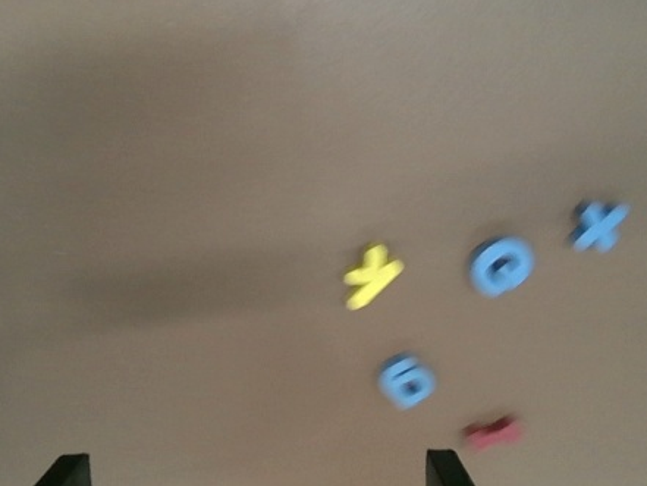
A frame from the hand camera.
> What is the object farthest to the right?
It is a blue piece shaped like an X.
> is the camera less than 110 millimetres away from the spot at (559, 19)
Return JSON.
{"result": false}
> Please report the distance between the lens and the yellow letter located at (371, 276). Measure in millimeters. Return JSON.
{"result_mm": 310}
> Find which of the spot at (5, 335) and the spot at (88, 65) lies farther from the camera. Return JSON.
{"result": "spot at (5, 335)"}
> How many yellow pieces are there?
There is one yellow piece.
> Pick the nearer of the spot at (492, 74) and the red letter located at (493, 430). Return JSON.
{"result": "spot at (492, 74)"}
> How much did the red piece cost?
I can't tell from the photo how much the red piece cost.
